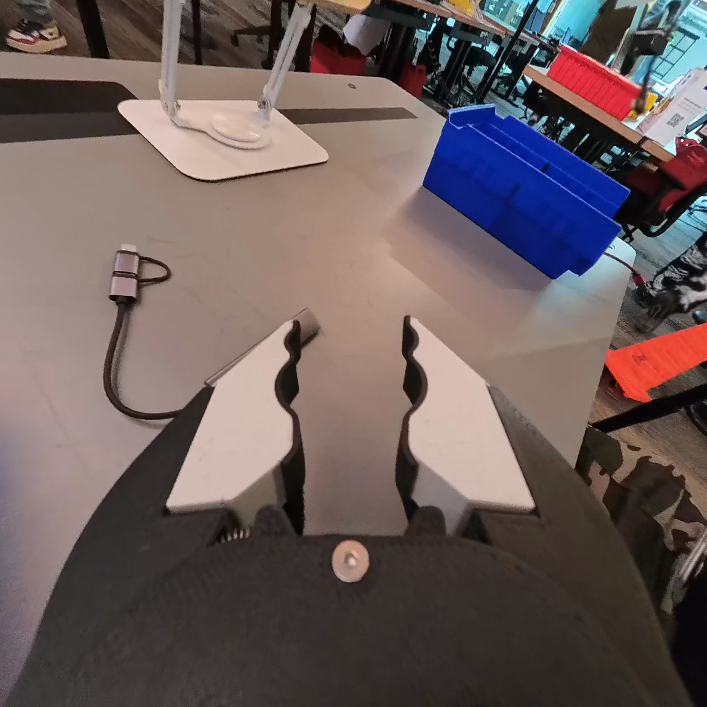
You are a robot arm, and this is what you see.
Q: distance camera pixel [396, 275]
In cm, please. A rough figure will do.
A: Roughly 35 centimeters.
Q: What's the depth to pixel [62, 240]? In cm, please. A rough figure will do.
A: Roughly 24 centimeters.
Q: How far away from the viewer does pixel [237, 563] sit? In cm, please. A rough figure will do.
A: Roughly 5 centimeters.
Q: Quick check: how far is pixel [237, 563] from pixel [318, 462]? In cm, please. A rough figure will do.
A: Roughly 17 centimeters.
